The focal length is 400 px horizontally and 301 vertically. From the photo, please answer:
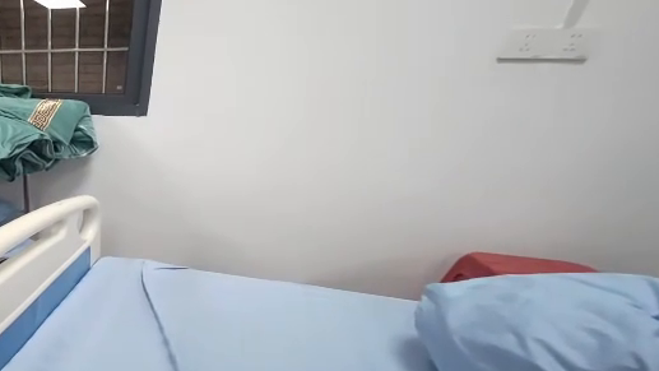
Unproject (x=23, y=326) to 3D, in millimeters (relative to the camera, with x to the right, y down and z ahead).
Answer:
(-432, 304, 498)

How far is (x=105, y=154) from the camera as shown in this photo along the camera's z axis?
49.01 inches

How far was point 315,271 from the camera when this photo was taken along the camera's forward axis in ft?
4.955

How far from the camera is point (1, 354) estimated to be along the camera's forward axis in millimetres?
435

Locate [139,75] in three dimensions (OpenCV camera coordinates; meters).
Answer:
(-0.527, -0.479, 1.212)

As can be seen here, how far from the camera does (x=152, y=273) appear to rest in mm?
877

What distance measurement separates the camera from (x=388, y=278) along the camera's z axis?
162.0 cm

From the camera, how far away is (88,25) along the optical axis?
170.9 centimetres

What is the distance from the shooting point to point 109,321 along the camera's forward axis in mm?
659

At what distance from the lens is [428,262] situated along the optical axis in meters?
1.652

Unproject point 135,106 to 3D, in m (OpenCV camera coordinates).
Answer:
(-0.549, -0.358, 1.228)

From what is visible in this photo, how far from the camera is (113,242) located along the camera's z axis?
1.377 meters
